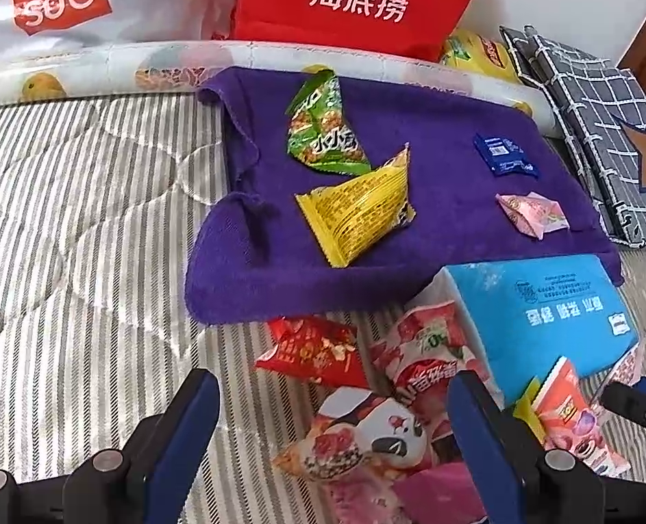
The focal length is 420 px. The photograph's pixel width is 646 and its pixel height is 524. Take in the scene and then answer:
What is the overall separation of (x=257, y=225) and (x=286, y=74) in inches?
6.06

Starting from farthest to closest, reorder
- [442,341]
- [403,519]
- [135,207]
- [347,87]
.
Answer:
[347,87]
[135,207]
[442,341]
[403,519]

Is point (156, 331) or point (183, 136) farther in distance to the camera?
point (183, 136)

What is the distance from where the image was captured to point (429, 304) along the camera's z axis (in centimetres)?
22.4

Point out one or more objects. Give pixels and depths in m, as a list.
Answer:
- purple towel (460, 210): 0.336 m
- bed (19, 239): 0.231 m

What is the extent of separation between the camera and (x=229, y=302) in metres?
0.22

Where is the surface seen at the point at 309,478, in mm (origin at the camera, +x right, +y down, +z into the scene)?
(-6, 88, 155)

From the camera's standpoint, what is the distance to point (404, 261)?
0.29 metres

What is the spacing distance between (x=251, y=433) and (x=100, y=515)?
0.16 m

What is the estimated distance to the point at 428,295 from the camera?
243mm

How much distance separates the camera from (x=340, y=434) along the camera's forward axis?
16.1 centimetres

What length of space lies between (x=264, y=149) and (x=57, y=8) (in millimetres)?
224

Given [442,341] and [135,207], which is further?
[135,207]

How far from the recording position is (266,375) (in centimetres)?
22.7

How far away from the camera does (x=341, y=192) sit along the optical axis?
0.882ft

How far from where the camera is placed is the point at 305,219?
28.9cm

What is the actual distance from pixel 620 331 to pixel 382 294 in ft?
0.56

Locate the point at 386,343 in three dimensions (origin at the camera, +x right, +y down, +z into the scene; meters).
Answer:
(0.037, 0.048, 0.242)
